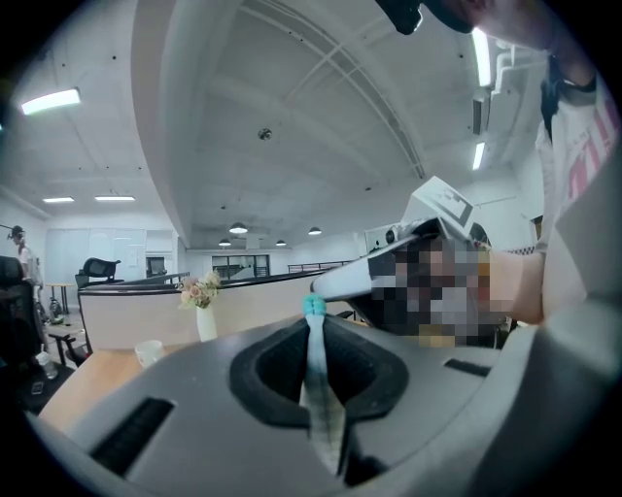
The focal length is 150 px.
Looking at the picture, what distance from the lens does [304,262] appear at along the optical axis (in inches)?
255.53

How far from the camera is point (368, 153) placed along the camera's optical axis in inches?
121.75

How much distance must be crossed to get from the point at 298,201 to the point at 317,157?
2080 mm

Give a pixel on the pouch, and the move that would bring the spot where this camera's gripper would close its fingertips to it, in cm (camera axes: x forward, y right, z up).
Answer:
(362, 279), offset (0.5, 3.4, 2.6)

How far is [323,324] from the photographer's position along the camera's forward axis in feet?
0.329

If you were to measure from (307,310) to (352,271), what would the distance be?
0.048 meters

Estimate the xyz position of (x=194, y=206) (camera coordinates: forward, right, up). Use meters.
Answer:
(4.074, -3.895, 1.329)

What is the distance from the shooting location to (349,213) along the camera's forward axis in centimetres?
541.2

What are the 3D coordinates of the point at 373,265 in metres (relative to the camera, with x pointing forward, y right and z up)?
(0.114, 0.051, -0.016)

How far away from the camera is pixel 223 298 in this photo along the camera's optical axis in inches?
23.91

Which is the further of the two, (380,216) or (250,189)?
(380,216)

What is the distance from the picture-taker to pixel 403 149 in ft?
8.308

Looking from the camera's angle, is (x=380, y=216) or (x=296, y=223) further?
(x=296, y=223)

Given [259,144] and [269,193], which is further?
[269,193]

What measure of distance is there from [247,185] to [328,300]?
4.472 meters

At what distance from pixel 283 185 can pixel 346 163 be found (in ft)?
6.192

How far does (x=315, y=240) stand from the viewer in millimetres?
6600

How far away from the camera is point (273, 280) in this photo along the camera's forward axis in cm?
80.5
